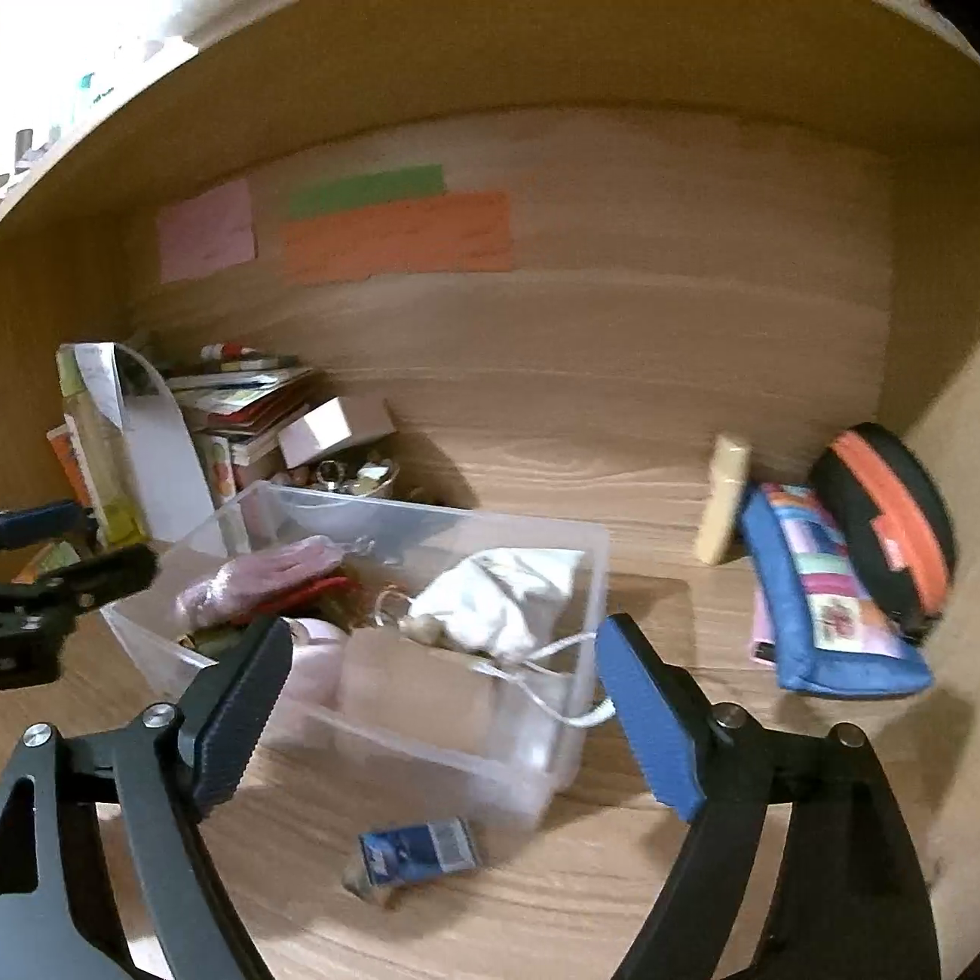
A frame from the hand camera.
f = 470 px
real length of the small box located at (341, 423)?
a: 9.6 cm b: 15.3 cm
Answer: a
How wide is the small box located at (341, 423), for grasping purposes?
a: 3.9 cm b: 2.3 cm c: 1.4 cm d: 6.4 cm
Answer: a
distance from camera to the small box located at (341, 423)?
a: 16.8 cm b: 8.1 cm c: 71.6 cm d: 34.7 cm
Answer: d
